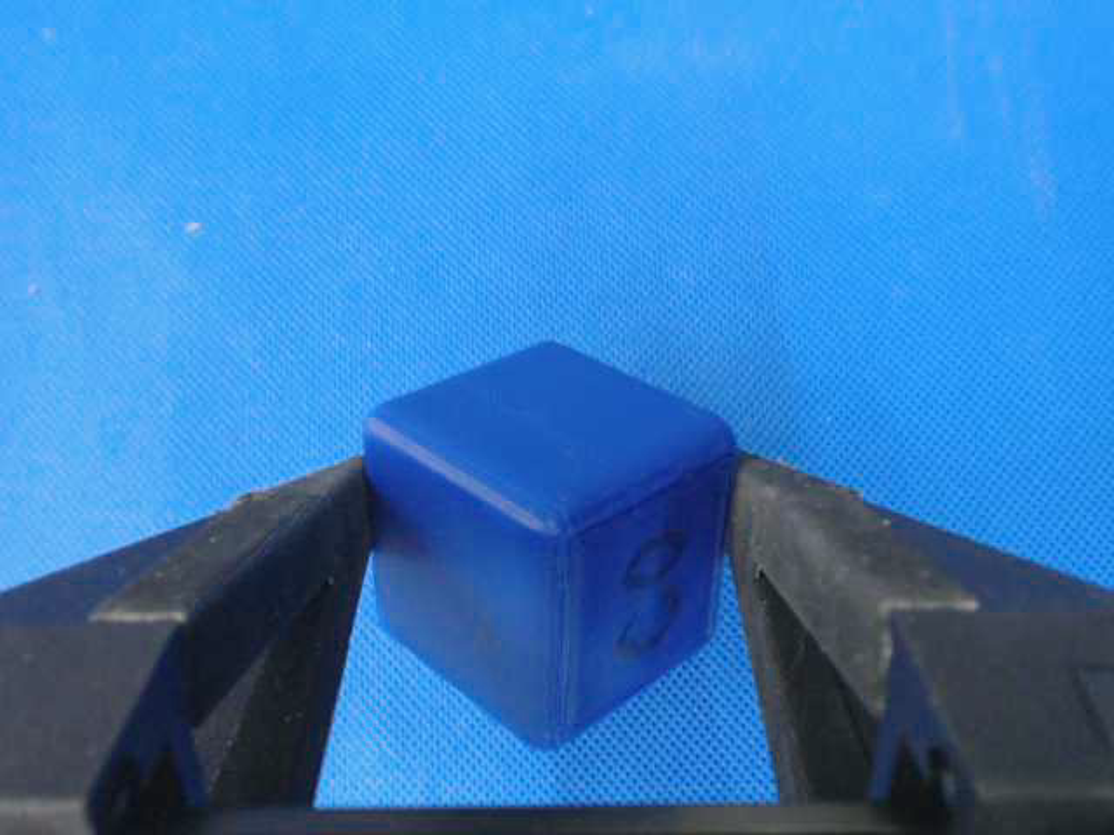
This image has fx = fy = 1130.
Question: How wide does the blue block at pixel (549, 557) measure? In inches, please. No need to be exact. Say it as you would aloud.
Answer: two inches

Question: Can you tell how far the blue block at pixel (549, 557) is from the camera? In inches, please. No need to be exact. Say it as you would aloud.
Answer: five inches

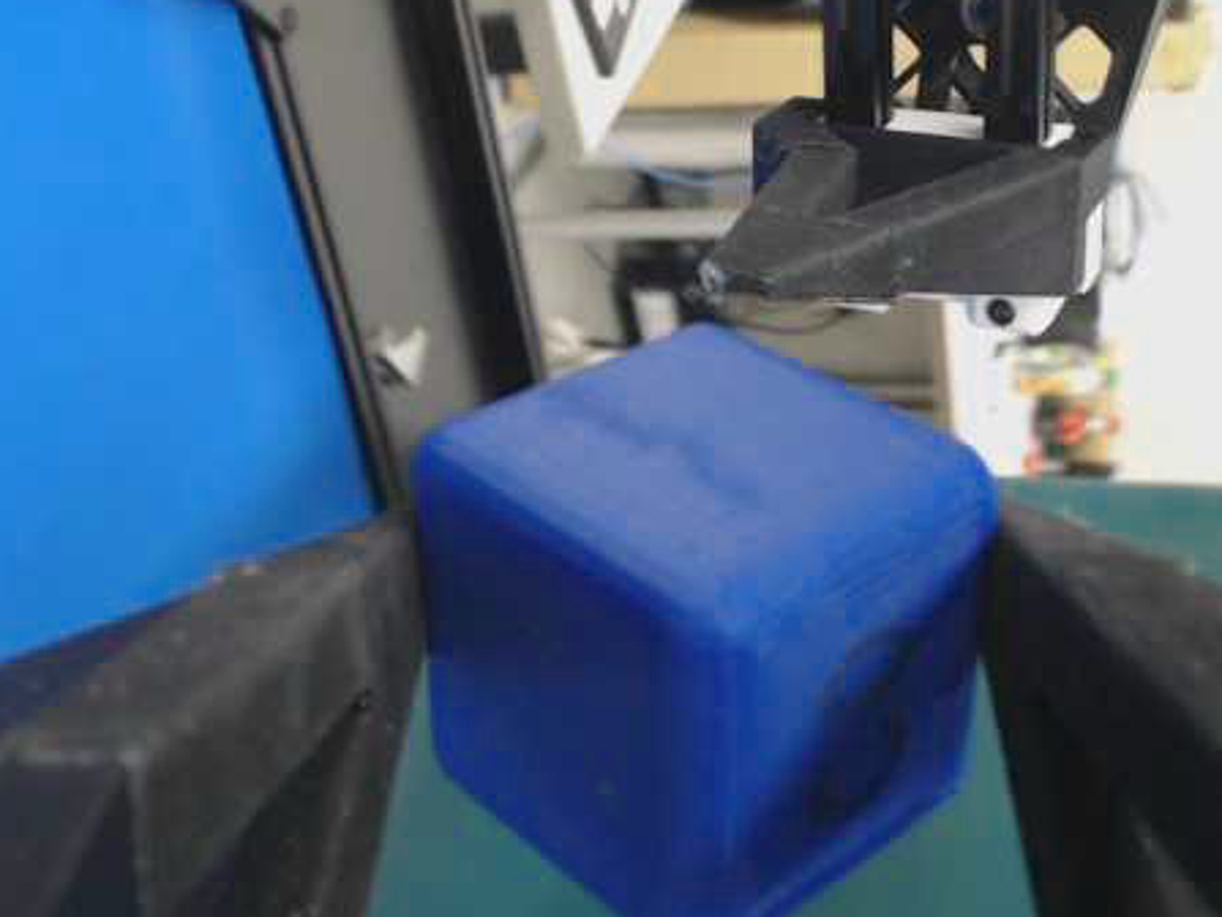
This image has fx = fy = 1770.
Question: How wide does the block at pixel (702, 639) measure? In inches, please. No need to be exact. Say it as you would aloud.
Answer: two inches

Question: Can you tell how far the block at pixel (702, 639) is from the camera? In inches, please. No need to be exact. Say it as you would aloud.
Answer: five inches

